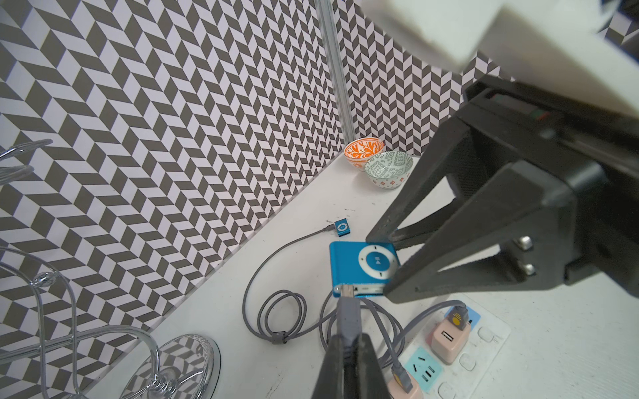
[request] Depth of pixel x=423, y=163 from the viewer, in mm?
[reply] 117 mm
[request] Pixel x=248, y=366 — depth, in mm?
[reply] 341 mm
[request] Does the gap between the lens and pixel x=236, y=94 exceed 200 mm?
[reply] yes
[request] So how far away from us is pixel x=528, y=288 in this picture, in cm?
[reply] 10.5 cm
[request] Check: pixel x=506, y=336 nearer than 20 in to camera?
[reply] yes
